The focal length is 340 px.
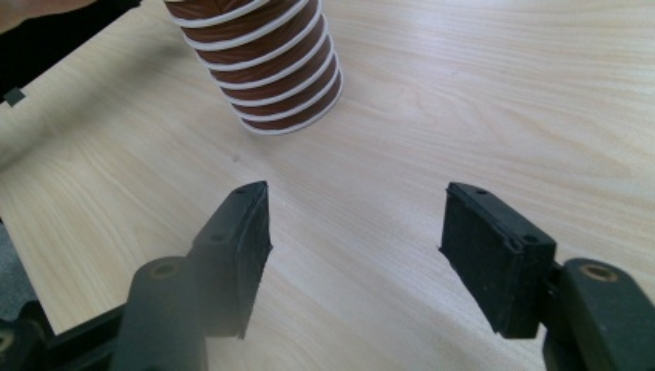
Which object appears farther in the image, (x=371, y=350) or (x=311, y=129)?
(x=311, y=129)

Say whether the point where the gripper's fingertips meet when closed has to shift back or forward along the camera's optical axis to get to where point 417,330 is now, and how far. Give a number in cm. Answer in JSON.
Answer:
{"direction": "forward", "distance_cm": 3.3}

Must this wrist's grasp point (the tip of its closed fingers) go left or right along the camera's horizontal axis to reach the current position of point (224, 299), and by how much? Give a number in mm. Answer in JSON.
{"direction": "left", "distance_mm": 31}

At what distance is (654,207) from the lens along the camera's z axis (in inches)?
5.72

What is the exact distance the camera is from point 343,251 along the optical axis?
0.577 feet

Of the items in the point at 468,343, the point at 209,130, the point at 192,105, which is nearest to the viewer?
the point at 468,343

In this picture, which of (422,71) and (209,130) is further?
(209,130)

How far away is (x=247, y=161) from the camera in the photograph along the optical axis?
236mm

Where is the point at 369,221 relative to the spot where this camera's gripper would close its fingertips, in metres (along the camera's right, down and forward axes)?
(0.014, 0.013, 0.069)

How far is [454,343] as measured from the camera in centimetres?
13.8

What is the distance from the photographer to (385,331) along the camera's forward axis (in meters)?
0.15

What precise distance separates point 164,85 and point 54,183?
5.12 inches

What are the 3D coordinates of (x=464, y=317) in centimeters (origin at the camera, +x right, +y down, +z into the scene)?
(5.9, 5.7, 14.3)

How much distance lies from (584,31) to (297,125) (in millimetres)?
195

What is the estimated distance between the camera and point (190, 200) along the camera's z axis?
0.756ft

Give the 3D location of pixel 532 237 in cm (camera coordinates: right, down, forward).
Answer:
(4.4, 1.1, 7.2)

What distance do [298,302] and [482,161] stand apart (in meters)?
0.12

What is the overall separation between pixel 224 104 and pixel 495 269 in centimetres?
25.6

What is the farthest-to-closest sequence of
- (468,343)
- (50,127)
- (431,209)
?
(50,127) → (431,209) → (468,343)

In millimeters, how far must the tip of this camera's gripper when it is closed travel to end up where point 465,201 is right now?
36

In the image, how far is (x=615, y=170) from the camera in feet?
0.52

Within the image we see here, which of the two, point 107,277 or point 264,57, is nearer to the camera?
point 264,57

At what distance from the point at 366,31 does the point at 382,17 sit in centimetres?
2.1

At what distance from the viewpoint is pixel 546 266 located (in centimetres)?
7.0

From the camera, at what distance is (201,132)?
0.27 metres

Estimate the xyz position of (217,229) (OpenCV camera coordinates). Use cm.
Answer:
(-2.4, 1.0, 7.5)

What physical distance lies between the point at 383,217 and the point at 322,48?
0.12 m
